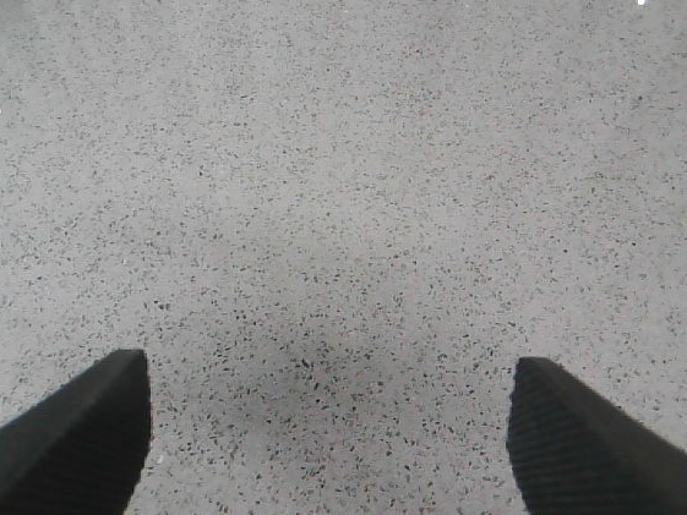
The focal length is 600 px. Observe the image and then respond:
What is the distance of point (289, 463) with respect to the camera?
0.947 feet

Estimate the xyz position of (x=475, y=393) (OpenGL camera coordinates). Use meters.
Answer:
(0.067, -0.069, -0.307)

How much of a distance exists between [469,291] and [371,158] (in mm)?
108

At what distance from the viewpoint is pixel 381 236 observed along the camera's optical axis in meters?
0.354

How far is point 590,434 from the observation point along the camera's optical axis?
91 millimetres

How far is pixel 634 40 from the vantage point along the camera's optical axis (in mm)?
443

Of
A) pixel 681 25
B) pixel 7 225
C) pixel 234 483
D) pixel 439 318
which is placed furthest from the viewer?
pixel 681 25

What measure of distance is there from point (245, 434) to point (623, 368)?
0.195 metres

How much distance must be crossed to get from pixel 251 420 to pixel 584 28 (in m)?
0.365

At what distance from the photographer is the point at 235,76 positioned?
41.8cm

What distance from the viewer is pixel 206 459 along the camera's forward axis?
0.289 meters

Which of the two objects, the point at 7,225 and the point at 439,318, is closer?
the point at 439,318

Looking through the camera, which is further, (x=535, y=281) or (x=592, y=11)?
(x=592, y=11)

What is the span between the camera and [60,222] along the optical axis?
1.163ft

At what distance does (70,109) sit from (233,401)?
0.234 metres

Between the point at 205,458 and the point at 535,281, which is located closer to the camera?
the point at 205,458

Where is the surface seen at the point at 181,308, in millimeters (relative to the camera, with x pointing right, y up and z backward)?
(-88, -28, -328)

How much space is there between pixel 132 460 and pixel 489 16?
433 mm

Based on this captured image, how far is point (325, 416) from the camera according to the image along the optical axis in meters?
0.299

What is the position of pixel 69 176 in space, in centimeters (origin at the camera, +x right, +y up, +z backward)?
(-17.0, 5.0, -37.2)

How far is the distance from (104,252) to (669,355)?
0.312 metres

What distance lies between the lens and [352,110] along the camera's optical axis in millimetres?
404

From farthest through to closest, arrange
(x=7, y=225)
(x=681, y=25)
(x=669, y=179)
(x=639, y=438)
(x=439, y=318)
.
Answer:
(x=681, y=25) → (x=669, y=179) → (x=7, y=225) → (x=439, y=318) → (x=639, y=438)
